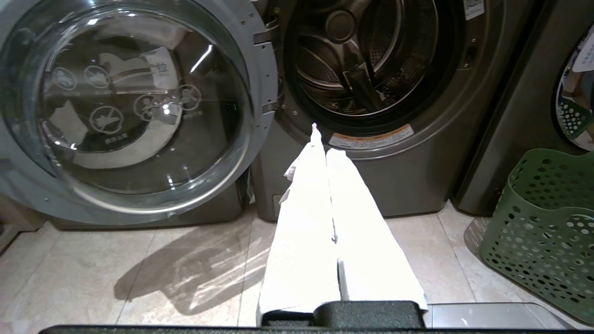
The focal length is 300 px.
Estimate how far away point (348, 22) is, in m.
1.10
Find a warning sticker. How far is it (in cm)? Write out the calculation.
Location: (359, 143)
Opposite edges: (329, 143), (413, 133)
Span in the image = sqrt((413 - 329)^2 + (143 - 133)^2) = 85 px
True span: about 24.5 cm
Distance = focal length * true span / span in the image = 300 * 24.5 / 85 = 86.5 cm
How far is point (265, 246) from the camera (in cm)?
101.4
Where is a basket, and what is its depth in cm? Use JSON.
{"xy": [537, 245], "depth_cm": 76.2}
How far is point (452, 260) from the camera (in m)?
0.95
